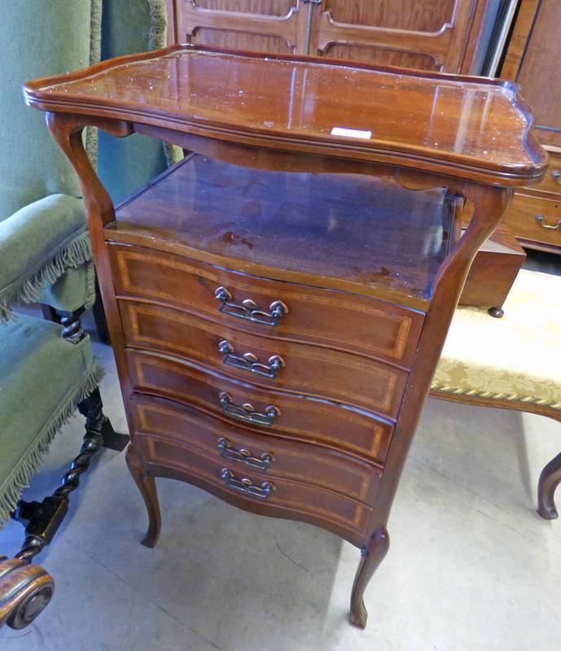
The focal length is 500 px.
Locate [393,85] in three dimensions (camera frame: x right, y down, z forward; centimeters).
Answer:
(18, -38, 80)

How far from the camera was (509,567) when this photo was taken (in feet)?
3.83

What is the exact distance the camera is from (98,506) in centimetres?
124

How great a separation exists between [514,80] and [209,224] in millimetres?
1623

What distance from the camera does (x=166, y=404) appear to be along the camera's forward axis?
887mm

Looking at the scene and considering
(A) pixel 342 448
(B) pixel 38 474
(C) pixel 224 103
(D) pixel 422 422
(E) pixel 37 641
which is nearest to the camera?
(C) pixel 224 103

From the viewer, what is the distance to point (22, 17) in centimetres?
89

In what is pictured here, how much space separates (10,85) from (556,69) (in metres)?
1.75

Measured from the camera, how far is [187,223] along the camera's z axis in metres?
0.72

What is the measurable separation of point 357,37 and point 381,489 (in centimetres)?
165

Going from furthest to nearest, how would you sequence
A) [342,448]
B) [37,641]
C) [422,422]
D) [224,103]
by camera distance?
[422,422], [37,641], [342,448], [224,103]

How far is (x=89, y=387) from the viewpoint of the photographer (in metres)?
1.09

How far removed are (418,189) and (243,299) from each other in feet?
0.87

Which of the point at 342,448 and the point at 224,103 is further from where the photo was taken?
the point at 342,448

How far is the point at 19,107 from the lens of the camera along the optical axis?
0.94 m

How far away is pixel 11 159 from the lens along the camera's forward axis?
967 millimetres

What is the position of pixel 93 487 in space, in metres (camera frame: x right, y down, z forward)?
(-0.48, 0.42, 1.28)

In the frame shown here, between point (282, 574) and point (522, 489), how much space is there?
0.68 metres

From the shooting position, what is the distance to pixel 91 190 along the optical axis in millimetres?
672

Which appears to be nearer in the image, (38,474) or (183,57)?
(183,57)

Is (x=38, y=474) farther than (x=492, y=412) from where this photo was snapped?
No

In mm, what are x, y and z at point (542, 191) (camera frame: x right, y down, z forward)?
(1048, -535, 2000)

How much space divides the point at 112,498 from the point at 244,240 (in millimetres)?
879
